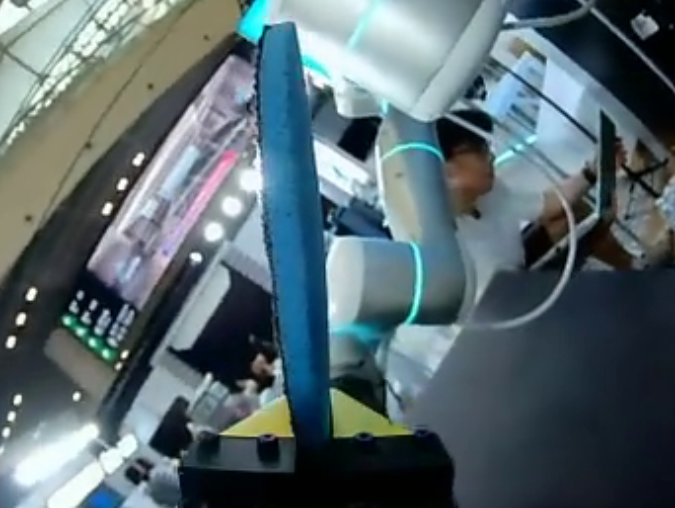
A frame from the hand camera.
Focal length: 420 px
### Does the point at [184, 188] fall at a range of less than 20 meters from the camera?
yep

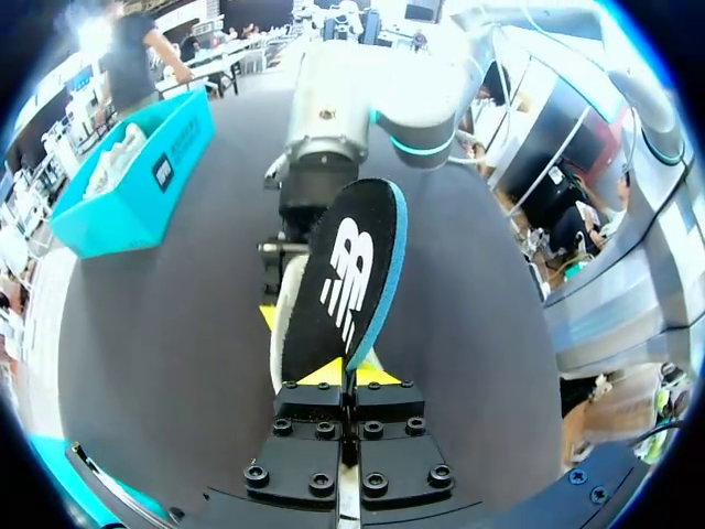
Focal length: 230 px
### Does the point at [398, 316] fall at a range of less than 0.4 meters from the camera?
yep

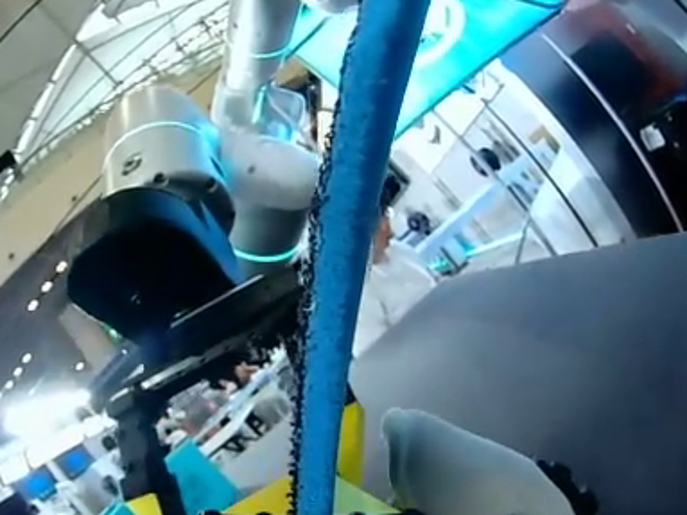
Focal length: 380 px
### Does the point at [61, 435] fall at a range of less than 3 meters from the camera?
nope

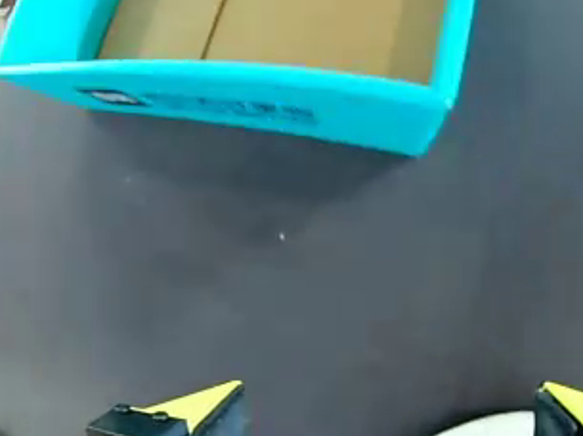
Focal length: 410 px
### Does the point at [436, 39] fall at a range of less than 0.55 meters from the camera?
yep

